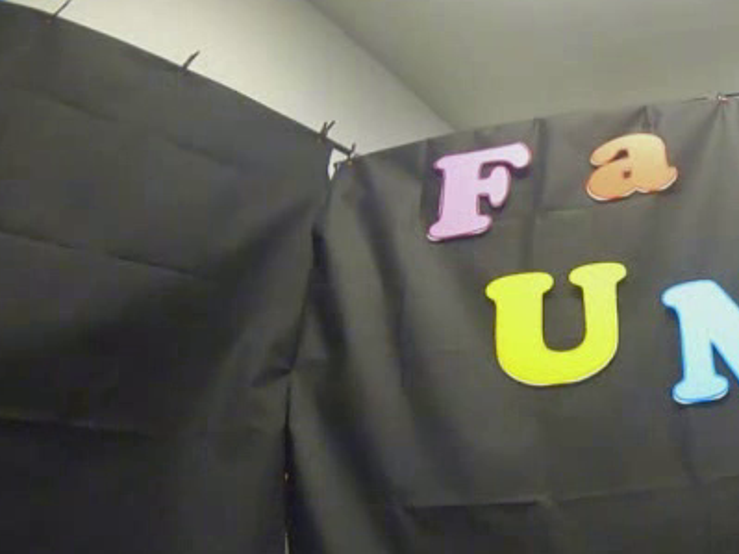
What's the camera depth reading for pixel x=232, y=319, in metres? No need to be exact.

1.4

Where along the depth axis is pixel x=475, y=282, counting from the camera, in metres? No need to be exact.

1.4

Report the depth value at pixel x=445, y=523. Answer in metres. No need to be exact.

1.1

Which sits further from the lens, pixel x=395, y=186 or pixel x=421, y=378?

pixel x=395, y=186

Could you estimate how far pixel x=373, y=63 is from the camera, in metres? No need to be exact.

3.1

